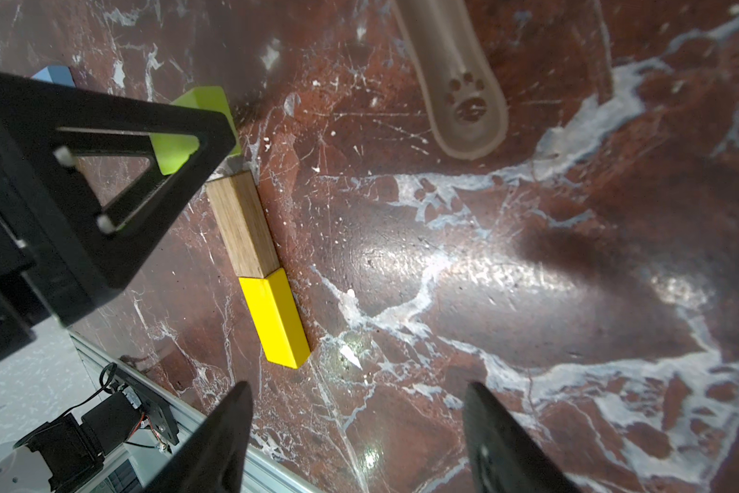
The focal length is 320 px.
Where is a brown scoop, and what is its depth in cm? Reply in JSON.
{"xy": [425, 18], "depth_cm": 9.7}
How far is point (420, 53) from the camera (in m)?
0.099
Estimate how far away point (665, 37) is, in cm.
8.4
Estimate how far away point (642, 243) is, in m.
0.101
